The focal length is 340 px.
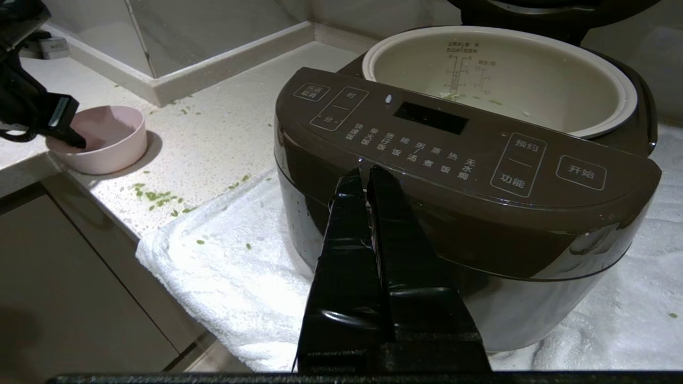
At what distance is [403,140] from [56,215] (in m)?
0.647

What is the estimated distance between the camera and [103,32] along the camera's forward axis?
607mm

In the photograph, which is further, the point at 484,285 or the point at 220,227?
the point at 220,227

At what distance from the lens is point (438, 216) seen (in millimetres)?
172

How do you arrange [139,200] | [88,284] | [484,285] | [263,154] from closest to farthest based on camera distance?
1. [484,285]
2. [139,200]
3. [263,154]
4. [88,284]

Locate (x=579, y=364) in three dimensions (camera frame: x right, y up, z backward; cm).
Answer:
(19.5, -13.5, -27.7)

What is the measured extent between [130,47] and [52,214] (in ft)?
1.022

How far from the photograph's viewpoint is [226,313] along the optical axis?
0.324 meters

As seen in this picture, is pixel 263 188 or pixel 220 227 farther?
pixel 263 188

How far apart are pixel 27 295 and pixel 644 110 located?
0.917 m

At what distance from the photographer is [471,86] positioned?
0.440 metres

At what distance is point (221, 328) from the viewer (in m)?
0.320

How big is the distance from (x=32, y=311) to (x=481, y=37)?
0.878m

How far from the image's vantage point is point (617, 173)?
0.171 m

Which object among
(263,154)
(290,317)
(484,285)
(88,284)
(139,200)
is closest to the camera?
(484,285)

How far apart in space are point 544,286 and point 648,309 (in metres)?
0.243

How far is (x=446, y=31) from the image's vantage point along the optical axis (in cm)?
40.1

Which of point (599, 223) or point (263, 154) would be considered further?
point (263, 154)

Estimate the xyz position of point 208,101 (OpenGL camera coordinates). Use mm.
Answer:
(-240, 175, -620)

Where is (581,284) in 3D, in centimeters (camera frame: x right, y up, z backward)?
(13.2, -4.7, -18.6)

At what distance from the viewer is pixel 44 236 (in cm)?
58.2

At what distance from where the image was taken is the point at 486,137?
7.54 inches

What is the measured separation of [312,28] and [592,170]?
0.782 metres
